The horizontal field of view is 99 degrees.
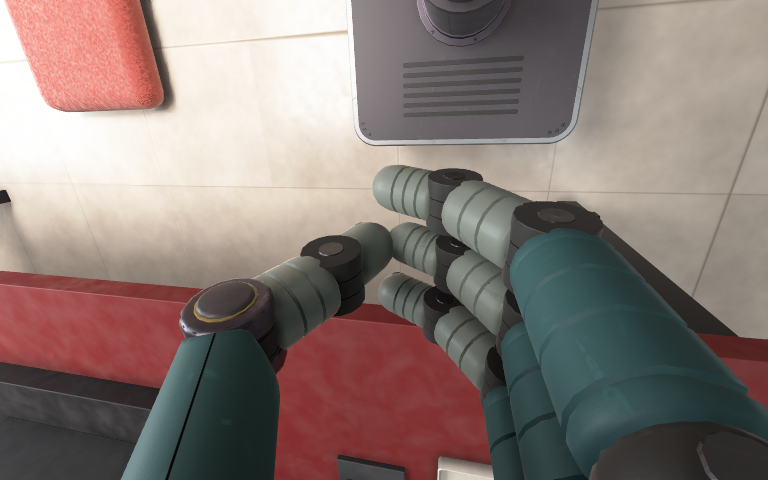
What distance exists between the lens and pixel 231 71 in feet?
3.767

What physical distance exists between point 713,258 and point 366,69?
48.10 inches

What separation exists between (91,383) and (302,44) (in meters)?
1.055

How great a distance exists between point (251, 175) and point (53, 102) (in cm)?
75.4

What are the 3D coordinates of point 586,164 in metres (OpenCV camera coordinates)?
(0.633, -0.236, 1.025)

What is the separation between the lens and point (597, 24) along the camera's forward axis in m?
0.892

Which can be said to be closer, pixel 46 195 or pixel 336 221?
pixel 336 221

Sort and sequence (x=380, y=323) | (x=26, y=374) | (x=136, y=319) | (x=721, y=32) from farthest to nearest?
(x=721, y=32), (x=26, y=374), (x=136, y=319), (x=380, y=323)

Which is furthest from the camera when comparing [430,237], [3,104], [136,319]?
[3,104]

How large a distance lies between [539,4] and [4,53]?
1961mm

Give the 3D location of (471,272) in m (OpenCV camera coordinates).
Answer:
(0.041, 0.015, 0.155)

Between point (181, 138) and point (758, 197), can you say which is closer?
point (758, 197)

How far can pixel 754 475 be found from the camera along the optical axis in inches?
1.70

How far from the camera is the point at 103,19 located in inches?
41.39

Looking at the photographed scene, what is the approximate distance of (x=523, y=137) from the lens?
2.570 feet

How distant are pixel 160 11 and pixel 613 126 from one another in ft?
4.986

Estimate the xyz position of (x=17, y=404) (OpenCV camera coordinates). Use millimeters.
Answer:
(-745, 334, 666)

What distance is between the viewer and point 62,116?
4.479 feet

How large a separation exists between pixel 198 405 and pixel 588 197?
121.7cm

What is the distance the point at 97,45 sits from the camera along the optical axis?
42.86 inches

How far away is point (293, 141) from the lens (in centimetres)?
119.7

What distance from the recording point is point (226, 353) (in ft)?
0.348

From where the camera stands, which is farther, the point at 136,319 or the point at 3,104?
the point at 3,104
